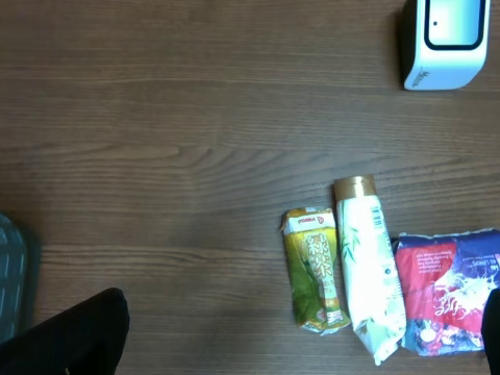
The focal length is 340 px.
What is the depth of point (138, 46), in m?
0.43
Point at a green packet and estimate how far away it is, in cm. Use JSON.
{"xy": [308, 227], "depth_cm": 37.1}
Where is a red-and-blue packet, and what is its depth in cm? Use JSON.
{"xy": [454, 266], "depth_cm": 36.1}
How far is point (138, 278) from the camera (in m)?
0.39
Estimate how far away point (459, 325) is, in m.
0.35
